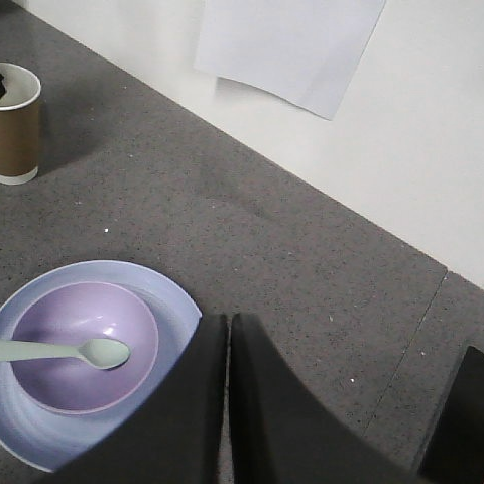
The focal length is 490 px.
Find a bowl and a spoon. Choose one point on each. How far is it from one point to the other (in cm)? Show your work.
Bowl: pixel (76, 313), depth: about 50.3 cm
Spoon: pixel (103, 353), depth: about 49.6 cm
Difference across the image: about 4.9 cm
Depth difference = 50.3 - 49.6 = 0.7 cm
Straight-line distance = sqrt(difference across the image^2 + depth difference^2) = sqrt(4.9^2 + 0.7^2) = 4.9 cm
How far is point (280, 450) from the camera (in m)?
0.065
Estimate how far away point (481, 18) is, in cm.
49.2
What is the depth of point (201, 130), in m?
0.773
